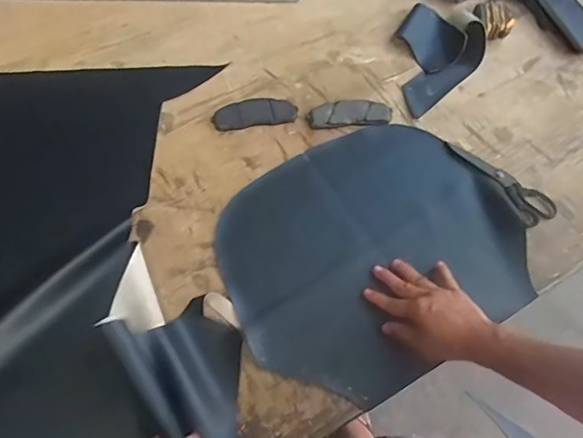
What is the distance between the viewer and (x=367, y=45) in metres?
0.928

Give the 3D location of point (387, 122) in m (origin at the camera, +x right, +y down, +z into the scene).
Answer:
(0.166, -0.167, 0.823)

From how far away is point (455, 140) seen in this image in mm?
831

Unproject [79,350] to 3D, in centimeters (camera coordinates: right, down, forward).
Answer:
(-27.9, 17.3, 59.6)

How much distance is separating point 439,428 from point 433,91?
1.043 meters

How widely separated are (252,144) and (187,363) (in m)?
0.380

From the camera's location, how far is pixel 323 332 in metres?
0.648

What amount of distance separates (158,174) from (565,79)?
2.500ft

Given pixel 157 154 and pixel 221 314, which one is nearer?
pixel 221 314

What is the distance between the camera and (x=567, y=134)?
827 mm

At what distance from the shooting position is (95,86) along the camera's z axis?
0.830 m

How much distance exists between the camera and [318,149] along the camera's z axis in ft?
2.617

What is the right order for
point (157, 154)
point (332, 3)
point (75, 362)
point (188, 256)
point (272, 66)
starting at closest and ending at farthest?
point (75, 362)
point (188, 256)
point (157, 154)
point (272, 66)
point (332, 3)

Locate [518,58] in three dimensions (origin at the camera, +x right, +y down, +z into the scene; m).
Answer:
(0.433, -0.306, 0.921)

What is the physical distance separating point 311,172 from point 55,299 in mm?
426

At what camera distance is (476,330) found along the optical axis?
0.571 metres

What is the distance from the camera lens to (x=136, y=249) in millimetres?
669

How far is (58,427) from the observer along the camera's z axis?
0.559 m

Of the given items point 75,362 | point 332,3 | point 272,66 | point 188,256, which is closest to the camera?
point 75,362

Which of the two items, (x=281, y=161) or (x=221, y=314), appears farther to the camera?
(x=281, y=161)

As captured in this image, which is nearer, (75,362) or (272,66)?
(75,362)

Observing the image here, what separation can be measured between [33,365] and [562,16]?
1.090 m

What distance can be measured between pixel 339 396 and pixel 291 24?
704 mm
